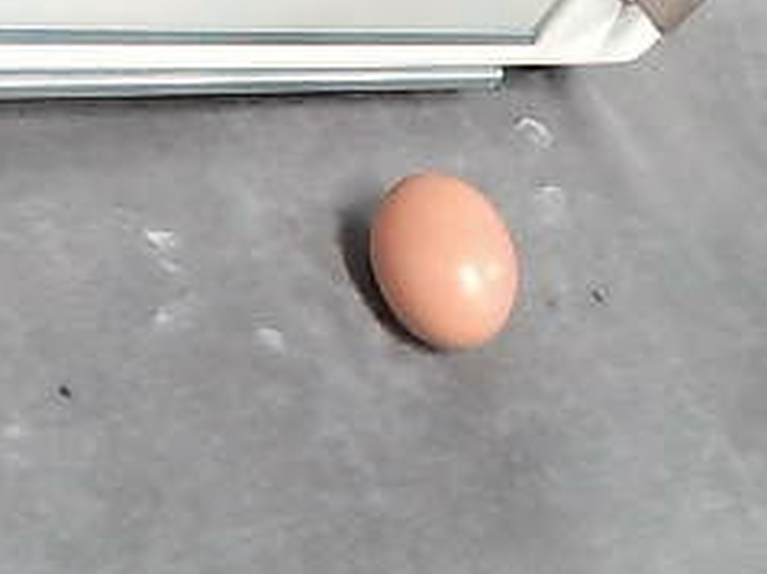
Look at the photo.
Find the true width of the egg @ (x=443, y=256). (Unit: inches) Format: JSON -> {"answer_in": 1.8}
